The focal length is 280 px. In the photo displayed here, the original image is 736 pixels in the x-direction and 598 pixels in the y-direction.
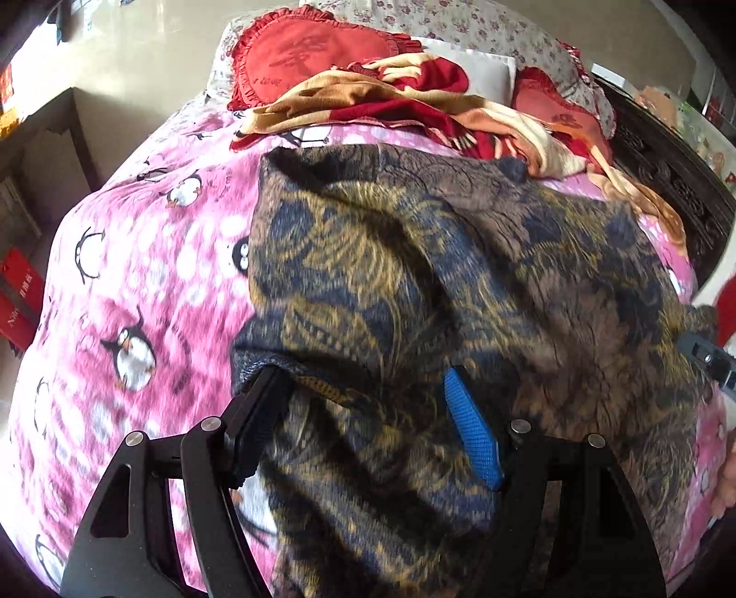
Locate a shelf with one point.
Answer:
(46,138)

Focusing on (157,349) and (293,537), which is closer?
(293,537)

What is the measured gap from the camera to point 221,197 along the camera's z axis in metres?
0.176

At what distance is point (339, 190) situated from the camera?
14.3 cm

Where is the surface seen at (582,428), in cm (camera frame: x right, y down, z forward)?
(13.7, 7.9, 12.5)

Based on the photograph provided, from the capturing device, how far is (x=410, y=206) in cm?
14.1

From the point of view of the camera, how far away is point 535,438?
0.065m

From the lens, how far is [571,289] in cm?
15.6

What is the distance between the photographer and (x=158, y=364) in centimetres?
13.2

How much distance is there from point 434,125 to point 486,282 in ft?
0.578

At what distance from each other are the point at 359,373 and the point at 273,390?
0.138 feet

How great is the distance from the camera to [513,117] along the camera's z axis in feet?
0.722

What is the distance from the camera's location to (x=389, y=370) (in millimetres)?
131

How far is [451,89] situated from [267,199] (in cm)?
22.9

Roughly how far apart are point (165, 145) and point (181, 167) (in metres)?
0.127

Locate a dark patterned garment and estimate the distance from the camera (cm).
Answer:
(414, 258), 14.1 cm

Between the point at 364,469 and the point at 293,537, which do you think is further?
the point at 364,469

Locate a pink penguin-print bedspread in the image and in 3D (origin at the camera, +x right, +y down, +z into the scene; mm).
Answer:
[137, 286], at (-154, -10, 147)

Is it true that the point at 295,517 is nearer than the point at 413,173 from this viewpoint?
Yes

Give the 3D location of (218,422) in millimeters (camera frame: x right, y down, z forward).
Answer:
(-45, 37, 73)
